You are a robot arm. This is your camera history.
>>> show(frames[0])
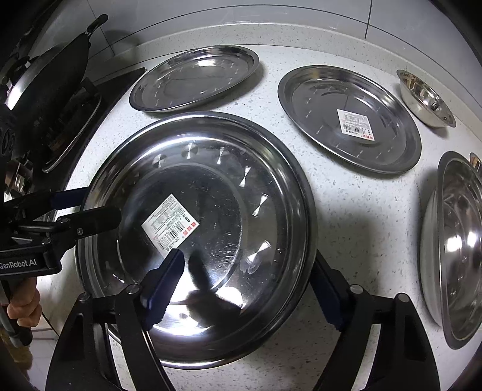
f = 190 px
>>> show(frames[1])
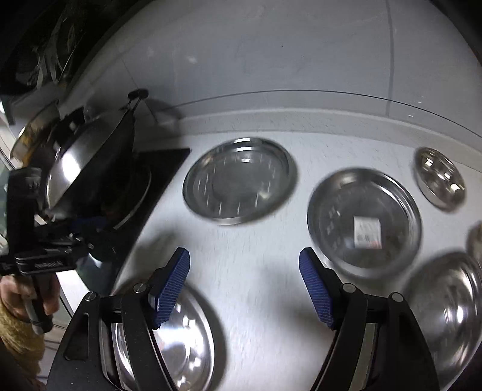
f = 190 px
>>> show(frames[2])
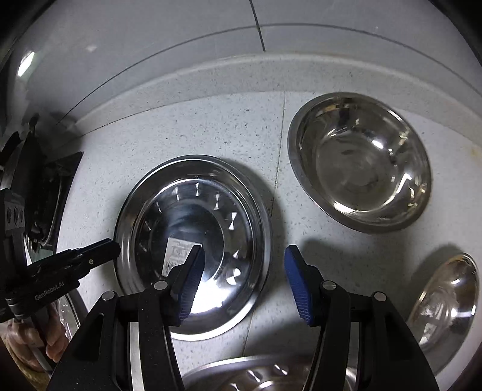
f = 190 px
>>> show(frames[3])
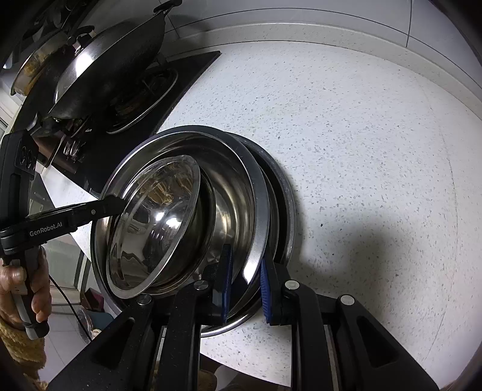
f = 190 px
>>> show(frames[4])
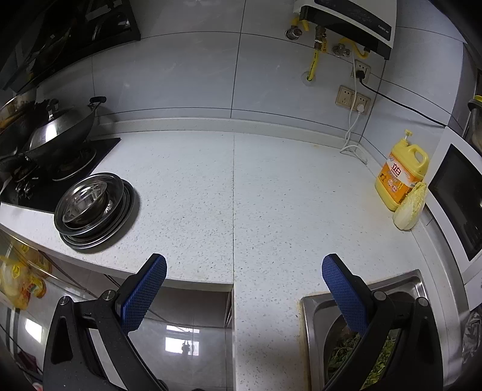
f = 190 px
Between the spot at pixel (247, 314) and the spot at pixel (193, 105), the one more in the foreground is the spot at pixel (247, 314).
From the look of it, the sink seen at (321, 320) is 21.1 cm from the camera.
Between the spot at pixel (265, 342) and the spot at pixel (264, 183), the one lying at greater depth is the spot at pixel (264, 183).
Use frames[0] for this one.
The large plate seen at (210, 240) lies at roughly 12.7 cm from the camera.
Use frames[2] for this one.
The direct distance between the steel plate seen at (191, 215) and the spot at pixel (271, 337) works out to 12.8 cm.
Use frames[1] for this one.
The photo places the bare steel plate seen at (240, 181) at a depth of 30.9 cm.
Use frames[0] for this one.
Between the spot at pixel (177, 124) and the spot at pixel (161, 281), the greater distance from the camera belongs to the spot at pixel (177, 124).
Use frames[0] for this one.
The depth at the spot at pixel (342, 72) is 18.4 cm.
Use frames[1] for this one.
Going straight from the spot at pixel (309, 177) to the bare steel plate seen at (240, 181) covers 11.6 cm.
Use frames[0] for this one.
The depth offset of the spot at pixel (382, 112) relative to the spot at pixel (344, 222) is 3.4 cm.
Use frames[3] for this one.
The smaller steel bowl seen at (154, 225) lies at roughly 15.3 cm from the camera.
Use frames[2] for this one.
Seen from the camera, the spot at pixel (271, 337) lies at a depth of 11.9 cm.
